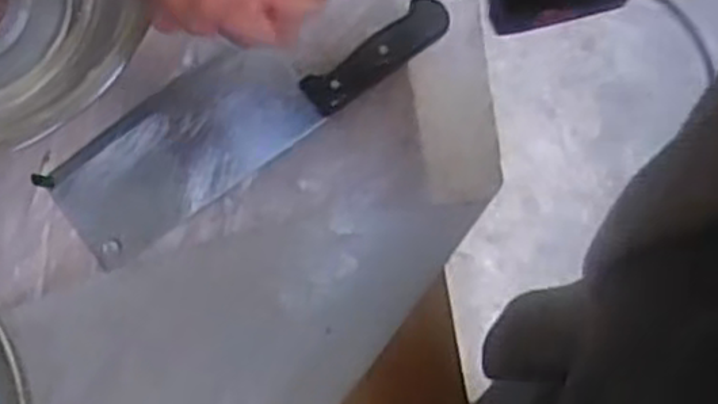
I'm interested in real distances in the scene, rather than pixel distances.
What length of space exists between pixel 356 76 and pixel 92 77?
0.599 ft

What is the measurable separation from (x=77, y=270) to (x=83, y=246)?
0.02 metres

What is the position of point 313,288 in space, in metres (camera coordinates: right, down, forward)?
(-0.025, 0.046, 0.519)

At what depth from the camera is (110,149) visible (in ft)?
1.99

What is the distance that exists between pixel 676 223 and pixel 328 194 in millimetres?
330

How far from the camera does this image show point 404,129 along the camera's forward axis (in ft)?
2.12

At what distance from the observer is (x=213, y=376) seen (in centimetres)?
50.3

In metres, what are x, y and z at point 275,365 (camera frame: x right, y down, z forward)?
(-0.045, 0.086, 0.508)

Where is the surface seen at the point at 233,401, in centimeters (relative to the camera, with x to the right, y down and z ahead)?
(-6.6, 10.4, 50.3)

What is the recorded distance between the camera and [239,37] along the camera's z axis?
1.535ft

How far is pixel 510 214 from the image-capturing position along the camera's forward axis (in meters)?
1.58

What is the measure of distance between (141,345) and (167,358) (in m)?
0.02

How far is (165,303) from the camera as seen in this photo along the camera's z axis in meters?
0.52

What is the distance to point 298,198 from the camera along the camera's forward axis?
626mm

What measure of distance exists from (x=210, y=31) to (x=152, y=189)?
174 mm

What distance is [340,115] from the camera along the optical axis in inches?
24.99

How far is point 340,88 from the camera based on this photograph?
0.63m
